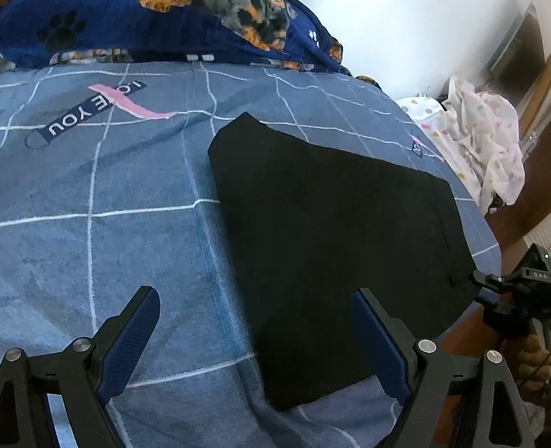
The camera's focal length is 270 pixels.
[request] Please report the distance between the lens and point 312,338. (Unit: metres) Just the number.
[reply] 0.176
[request] Length of the straight line joining point 255,29 and point 129,314 (metres)? Just the number.
[reply] 0.463
[request] Which sits in front relative to the camera, point 113,282 or point 78,351?
[reply] point 78,351
[request] From the viewpoint of this shot, is point 61,98 under 0.1 metres away?
[reply] No
[request] camera to point 119,232 distance pls
(Unit: metres) Just the number.
[reply] 0.171
[request] How far into the scene is point 129,314, counting from the camera (metres)? Just the number.
[reply] 0.084
[request] Between point 61,98 and point 78,351, what's the distance (metres)? Just the number.
[reply] 0.304
[request] How long would a straight line from point 312,338 to point 119,232 be (metres)? Just the number.
[reply] 0.158
